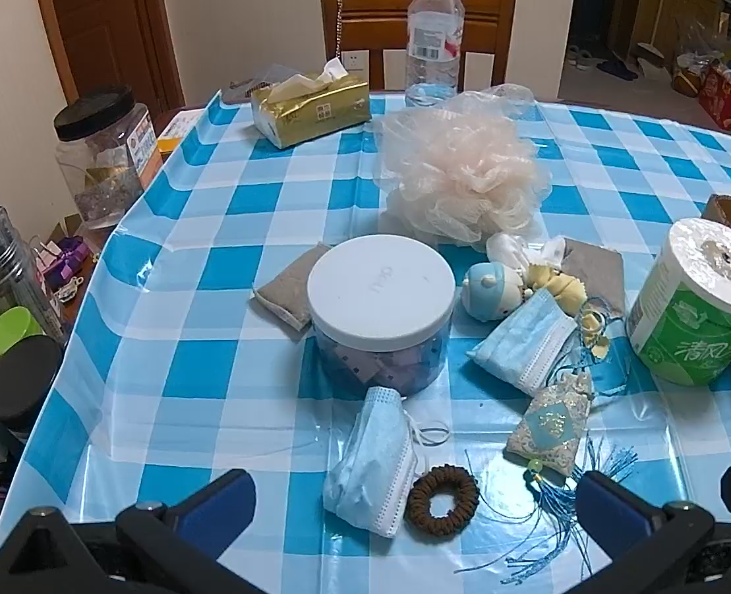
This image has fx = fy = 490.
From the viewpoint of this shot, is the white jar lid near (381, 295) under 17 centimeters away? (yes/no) No
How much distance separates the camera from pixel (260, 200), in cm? That's 52 centimeters.
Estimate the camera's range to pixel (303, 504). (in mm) It's roughly 291 millimeters from the lens.
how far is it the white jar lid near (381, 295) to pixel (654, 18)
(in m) approx 3.91 meters
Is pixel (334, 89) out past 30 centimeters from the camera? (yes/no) Yes
